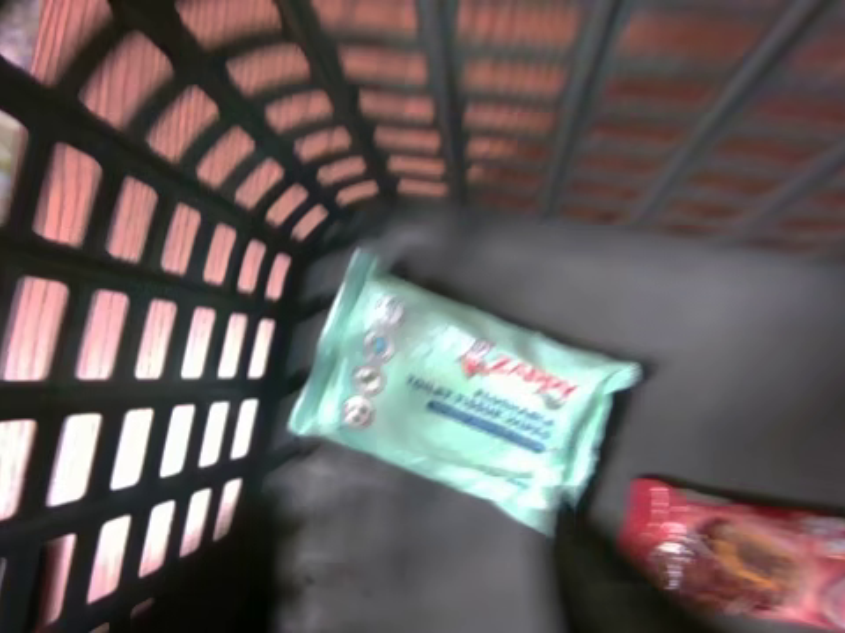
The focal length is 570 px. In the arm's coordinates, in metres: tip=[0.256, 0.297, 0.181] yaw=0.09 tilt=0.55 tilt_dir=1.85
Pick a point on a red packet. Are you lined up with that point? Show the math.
Red packet: at (789, 565)
Where the gripper would land: (446, 428)
Gap right in the picture ≈ 0.133 m
Gap up in the picture ≈ -0.049 m
Picture right, in the arm's axes = (cos(yaw), sin(yaw)) = (cos(0.09), sin(0.09)) = (0.996, 0.090)
Picture up, in the arm's axes = (-sin(yaw), cos(yaw)) = (-0.090, 0.996)
Move = gap right × picture right + gap up × picture up = 0.133 × (0.996, 0.090) + (-0.049) × (-0.090, 0.996) = (0.137, -0.037) m
Target = tip + move = (0.256, 0.297) + (0.137, -0.037) = (0.393, 0.260) m
Length of the move = √(0.137² + (-0.037)²) = 0.142 m
Lined up (within 0.02 m)? 0.142 ≥ 0.02, so no
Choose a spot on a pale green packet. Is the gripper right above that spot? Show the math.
Pale green packet: at (442, 389)
Where the gripper would land: (446, 428)
Gap right in the picture ≈ -0.001 m
Gap up in the picture ≈ 0.017 m
Picture right, in the arm's axes = (cos(yaw), sin(yaw)) = (cos(0.09), sin(0.09)) = (0.996, 0.090)
Picture up, in the arm's axes = (-sin(yaw), cos(yaw)) = (-0.090, 0.996)
Move = gap right × picture right + gap up × picture up = -0.001 × (0.996, 0.090) + 0.017 × (-0.090, 0.996) = (-0.003, 0.017) m
Target = tip + move = (0.256, 0.297) + (-0.003, 0.017) = (0.253, 0.314) m
Length of the move = √((-0.003)² + 0.017²) = 0.017 m
Lined up (within 0.02 m)? 0.017 < 0.02, so yes
